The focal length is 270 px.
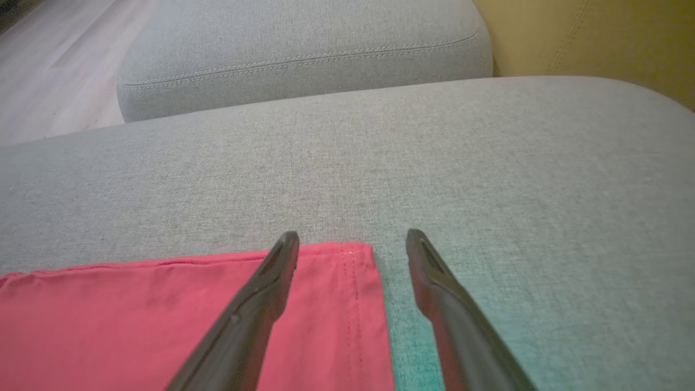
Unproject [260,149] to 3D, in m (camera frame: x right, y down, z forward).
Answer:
(-0.063, -0.049, 0.193)

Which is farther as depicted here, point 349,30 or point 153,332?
point 349,30

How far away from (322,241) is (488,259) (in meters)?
0.09

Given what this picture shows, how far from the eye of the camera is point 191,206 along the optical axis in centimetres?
16.5

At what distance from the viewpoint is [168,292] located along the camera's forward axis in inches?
5.15

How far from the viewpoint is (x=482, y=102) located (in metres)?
0.21

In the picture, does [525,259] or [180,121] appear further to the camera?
[180,121]

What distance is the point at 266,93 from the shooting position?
34.8 cm

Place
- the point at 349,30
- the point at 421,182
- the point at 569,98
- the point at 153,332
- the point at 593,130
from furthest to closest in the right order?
the point at 349,30 → the point at 569,98 → the point at 593,130 → the point at 421,182 → the point at 153,332

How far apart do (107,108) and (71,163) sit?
100.5 centimetres

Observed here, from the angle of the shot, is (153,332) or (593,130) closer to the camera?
(153,332)

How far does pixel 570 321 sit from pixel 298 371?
12.2 cm

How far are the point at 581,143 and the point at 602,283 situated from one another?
0.345 feet

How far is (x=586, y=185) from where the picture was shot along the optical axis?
0.514 ft

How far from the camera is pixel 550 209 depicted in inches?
5.83

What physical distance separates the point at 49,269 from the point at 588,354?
0.28m

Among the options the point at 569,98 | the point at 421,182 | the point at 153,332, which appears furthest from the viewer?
the point at 569,98

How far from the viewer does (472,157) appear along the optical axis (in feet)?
0.57

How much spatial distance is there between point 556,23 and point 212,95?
1.418 ft

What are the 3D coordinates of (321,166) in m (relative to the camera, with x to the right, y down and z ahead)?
(-0.018, -0.033, 0.177)

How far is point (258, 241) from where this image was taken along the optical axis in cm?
14.7

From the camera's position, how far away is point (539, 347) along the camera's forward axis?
11.2 centimetres

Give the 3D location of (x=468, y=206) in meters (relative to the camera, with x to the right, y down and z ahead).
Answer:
(0.069, -0.006, 0.152)
